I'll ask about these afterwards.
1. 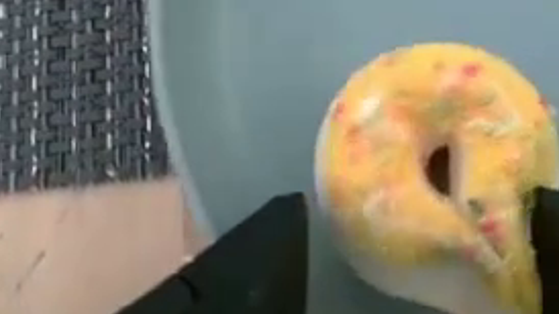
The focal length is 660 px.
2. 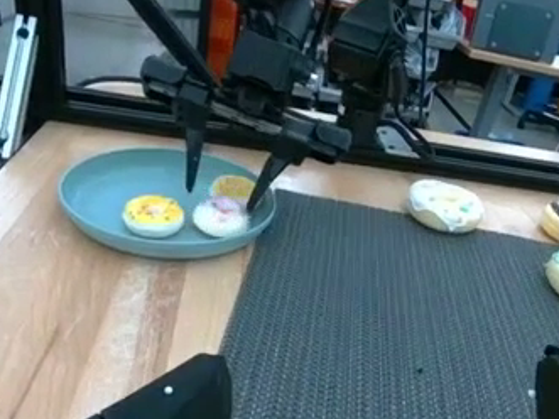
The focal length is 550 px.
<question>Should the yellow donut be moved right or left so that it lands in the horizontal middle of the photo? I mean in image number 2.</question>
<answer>Right</answer>
